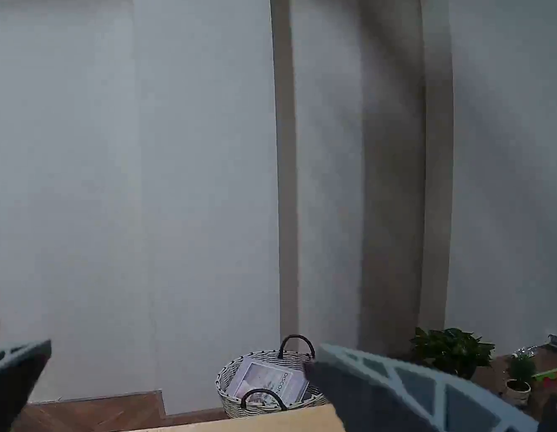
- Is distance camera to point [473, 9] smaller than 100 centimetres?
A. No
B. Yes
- A. No
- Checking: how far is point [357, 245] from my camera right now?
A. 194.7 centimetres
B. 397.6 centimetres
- A. 194.7 centimetres
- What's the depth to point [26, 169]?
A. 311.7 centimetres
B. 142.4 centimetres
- B. 142.4 centimetres
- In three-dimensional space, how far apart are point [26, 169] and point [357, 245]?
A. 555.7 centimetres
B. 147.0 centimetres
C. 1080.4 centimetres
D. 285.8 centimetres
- B. 147.0 centimetres
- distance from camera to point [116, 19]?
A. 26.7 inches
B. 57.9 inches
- B. 57.9 inches
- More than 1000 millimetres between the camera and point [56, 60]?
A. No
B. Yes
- B. Yes
